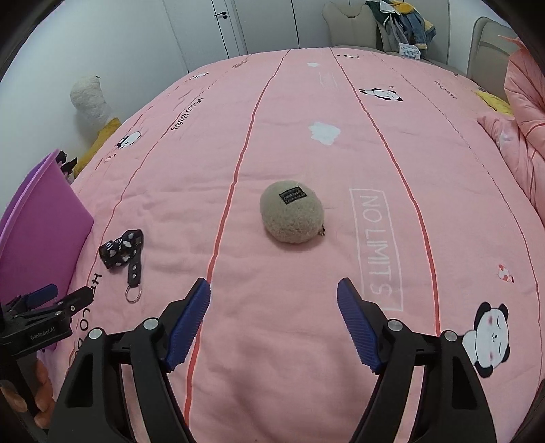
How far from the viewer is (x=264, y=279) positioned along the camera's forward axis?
0.208m

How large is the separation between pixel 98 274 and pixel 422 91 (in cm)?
96.8

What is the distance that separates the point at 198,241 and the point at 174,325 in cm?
18.8

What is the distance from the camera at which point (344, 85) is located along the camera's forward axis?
46.6 cm

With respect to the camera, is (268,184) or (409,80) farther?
(409,80)

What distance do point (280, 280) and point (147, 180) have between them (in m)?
0.325

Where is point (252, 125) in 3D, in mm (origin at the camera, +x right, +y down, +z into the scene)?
(-43, -220, 388)

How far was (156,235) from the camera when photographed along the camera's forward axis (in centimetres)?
26.8

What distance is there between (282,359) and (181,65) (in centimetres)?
333.9

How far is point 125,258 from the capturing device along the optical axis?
24.5cm

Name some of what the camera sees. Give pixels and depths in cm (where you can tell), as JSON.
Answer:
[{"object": "folded pink quilt", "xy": [525, 112]}, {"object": "white-and-yellow plush", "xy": [93, 109]}, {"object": "beige fluffy pouch", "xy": [291, 216], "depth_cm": 20.9}, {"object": "pink bedspread", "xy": [340, 143], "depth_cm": 31.3}]

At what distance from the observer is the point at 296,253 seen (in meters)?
0.220

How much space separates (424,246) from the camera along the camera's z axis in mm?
197

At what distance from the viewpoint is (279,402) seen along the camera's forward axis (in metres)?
0.140

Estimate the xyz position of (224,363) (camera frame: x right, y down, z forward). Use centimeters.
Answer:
(-4.7, 12.4, 16.7)

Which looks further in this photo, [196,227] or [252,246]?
[196,227]

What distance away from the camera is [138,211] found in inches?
11.92
